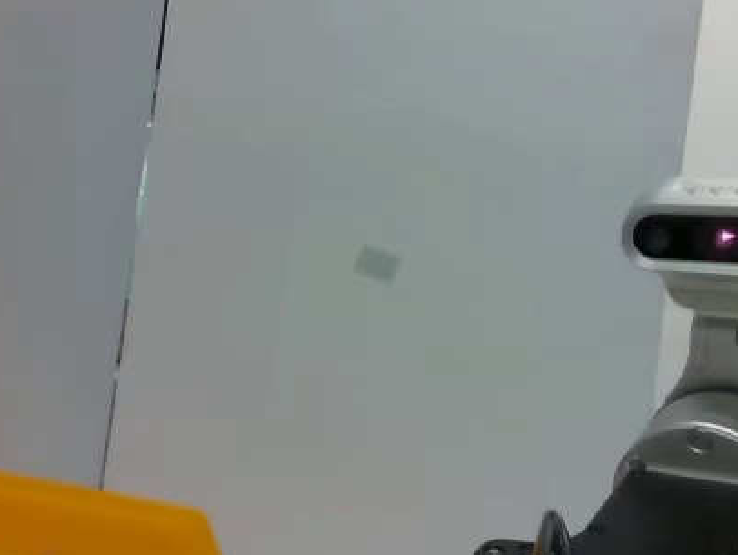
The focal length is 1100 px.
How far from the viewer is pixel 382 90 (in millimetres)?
833

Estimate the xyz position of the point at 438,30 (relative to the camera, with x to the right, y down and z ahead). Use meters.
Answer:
(0.051, -0.184, 0.827)

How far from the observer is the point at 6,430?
0.728m

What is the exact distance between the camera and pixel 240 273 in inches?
33.32

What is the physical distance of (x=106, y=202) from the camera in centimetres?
81.8

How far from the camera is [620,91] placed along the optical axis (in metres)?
0.803

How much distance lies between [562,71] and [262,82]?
22.4 centimetres

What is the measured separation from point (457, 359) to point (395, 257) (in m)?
0.088

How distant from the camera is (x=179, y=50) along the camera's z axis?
864 millimetres

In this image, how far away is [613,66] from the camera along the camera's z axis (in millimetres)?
805

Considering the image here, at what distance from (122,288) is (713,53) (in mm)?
1902

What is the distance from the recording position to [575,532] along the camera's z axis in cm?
79.4

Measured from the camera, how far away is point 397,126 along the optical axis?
83.0 centimetres

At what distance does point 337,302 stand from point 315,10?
0.225 meters

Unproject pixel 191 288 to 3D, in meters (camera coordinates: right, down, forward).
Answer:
(-0.138, 0.009, 0.853)

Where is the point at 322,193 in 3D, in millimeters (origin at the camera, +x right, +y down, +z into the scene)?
(-35, -64, 838)

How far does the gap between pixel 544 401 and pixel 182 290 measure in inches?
11.25

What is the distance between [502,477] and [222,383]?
0.724 feet
